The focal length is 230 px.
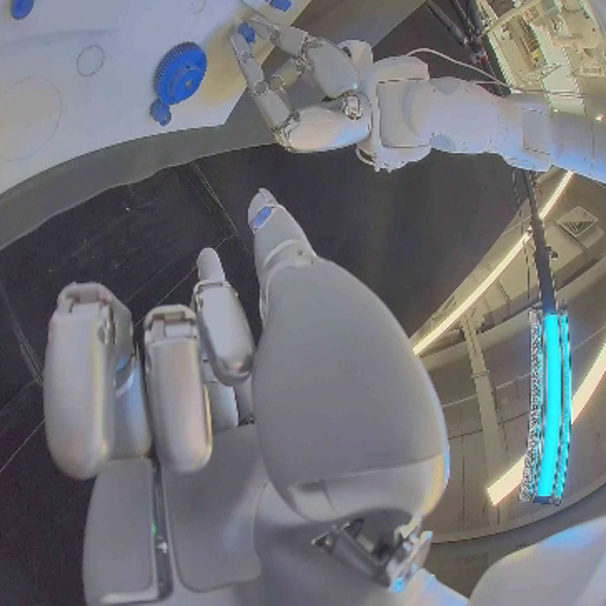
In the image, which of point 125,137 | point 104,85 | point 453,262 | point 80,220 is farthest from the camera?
point 453,262

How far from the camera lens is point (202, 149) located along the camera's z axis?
13.39 inches

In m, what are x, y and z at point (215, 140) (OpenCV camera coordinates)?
(-0.158, -0.242, 0.353)

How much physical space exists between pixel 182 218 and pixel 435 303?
1212 mm

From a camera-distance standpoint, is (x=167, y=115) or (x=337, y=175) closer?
(x=167, y=115)

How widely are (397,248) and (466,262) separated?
37.7 cm

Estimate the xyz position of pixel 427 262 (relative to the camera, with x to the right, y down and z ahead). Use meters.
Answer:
(0.577, -0.144, 0.958)

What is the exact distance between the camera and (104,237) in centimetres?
52.3

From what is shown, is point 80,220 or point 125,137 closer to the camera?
point 125,137

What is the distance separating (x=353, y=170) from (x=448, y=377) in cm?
234.9

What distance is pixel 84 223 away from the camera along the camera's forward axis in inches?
18.47

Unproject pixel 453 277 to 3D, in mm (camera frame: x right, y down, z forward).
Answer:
(744, -92, 979)

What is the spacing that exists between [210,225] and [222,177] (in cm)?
17.8

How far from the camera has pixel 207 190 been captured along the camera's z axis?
0.867 meters

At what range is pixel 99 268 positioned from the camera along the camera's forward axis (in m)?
0.504

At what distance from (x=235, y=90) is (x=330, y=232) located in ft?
2.289

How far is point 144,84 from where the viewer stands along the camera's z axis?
0.464 feet

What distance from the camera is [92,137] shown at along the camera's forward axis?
134mm

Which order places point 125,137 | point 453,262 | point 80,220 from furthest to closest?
point 453,262, point 80,220, point 125,137

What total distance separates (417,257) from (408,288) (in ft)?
0.459

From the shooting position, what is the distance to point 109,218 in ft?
1.764

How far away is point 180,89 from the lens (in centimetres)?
16.7

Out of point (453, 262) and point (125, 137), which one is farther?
point (453, 262)
